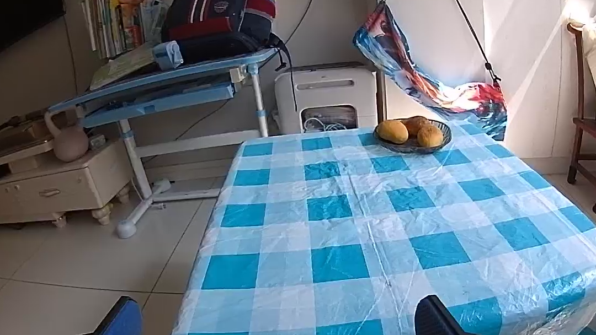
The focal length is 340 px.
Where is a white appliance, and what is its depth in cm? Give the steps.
Location: (326, 96)
Opposite edges: (276, 102), (376, 94)
Size in pixels = √((376 − 276)² + (102 − 94)²) = 100 px
Actual size ≈ 34.8 cm
Depth = focal length × actual size ÷ size in pixels = 340 × 34.8 ÷ 100 = 118.3 cm
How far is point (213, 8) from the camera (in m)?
0.84
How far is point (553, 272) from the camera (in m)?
0.24
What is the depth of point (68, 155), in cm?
123.0
